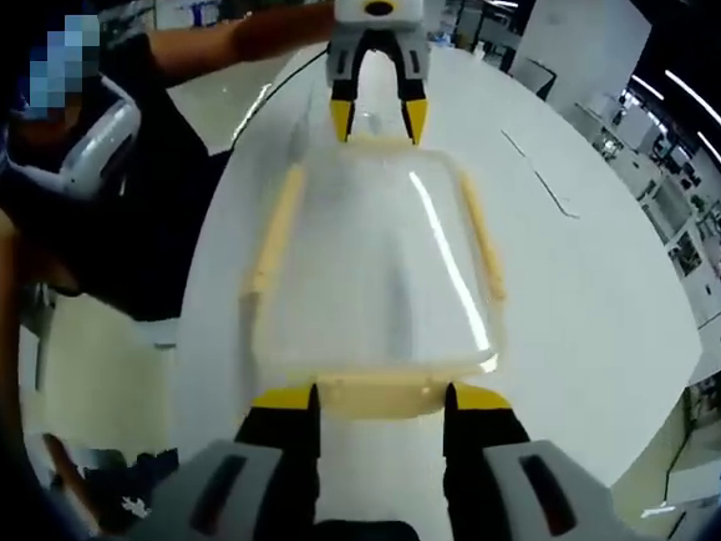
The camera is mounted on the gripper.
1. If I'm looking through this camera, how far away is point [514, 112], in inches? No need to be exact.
Close to 25 inches.
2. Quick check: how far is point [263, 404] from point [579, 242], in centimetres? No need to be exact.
It's about 49 centimetres.
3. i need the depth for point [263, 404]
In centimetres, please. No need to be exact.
It's roughly 9 centimetres from the lens.
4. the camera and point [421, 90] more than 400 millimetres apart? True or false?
false
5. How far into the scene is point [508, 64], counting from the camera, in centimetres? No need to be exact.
The camera is 233 centimetres from point [508, 64].
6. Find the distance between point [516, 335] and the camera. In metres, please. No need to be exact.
Approximately 0.24 metres.
